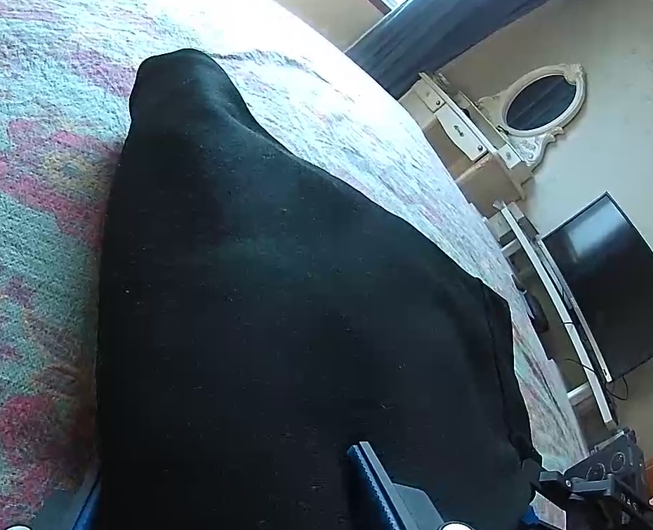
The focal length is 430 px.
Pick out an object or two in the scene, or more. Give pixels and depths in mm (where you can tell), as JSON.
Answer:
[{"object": "black pants", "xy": [269, 329], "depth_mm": 118}, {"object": "dark television", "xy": [613, 288]}]

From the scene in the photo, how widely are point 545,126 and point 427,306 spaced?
2.84 m

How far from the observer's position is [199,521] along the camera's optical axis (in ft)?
0.25

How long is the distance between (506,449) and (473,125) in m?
2.57

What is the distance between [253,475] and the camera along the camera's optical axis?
0.09 m

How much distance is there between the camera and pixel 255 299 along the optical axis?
0.12 m

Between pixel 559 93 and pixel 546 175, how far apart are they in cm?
69.4

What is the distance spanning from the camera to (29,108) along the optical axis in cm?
15.9

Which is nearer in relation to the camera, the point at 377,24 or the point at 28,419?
the point at 28,419

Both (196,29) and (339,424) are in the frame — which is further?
(196,29)

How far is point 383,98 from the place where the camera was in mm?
1300

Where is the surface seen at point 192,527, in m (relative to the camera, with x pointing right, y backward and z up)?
(-0.027, -0.076, -0.056)

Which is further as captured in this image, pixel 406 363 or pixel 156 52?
pixel 156 52

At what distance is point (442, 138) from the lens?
258.3 cm

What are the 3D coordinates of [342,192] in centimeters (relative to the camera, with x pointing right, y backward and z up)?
(0.9, -21.3, 3.6)

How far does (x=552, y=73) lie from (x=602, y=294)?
69.07 inches

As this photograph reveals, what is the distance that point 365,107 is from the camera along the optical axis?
86.3cm

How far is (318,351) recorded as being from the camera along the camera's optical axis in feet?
0.42
